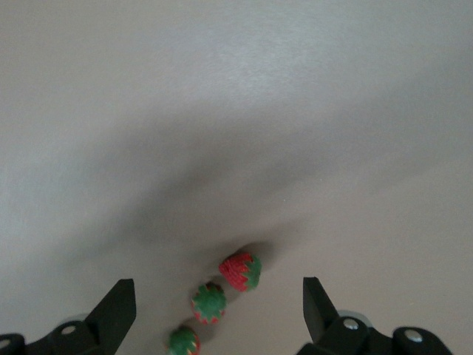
**Q: lateral offset of the strawberry at 240,269 from the end effector's fingertips.**
0.013 meters to the right

**Teleop check — nudging the hand 0.1 meters forward, would it still be short of the strawberry at 240,269? Yes or no?**
no

